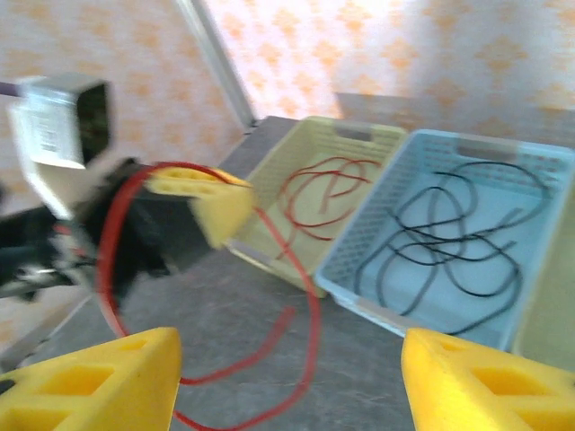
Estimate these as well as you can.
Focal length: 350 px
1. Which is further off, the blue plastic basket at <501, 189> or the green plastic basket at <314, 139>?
the green plastic basket
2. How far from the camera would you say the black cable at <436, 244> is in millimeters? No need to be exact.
around 487 mm
